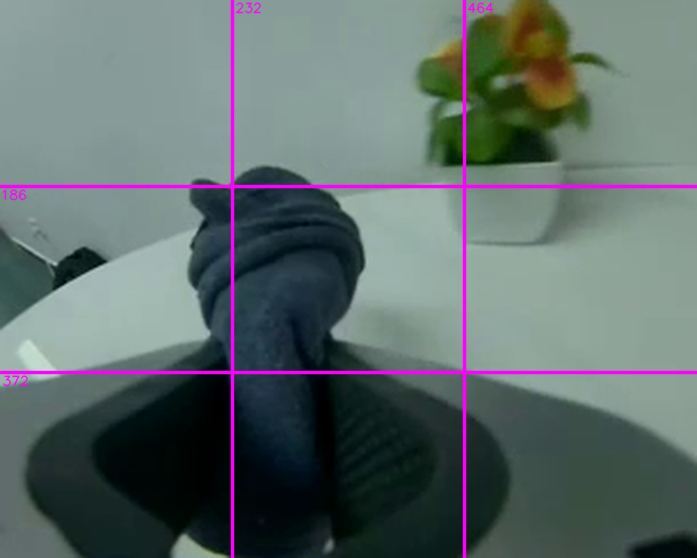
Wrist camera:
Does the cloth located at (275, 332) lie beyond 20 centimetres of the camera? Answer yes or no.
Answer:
no
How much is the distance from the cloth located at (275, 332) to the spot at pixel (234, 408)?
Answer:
2.4 centimetres
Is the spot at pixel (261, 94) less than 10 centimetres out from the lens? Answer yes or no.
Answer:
no
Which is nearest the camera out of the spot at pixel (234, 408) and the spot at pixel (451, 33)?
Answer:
the spot at pixel (234, 408)
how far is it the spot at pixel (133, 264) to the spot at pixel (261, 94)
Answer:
21.6 centimetres
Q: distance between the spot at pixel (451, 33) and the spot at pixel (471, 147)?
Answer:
11.7 centimetres
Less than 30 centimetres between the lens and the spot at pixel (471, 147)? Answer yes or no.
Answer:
yes
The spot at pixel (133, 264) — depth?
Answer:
30.7 centimetres
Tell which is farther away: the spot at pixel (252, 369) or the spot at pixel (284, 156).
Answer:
the spot at pixel (284, 156)
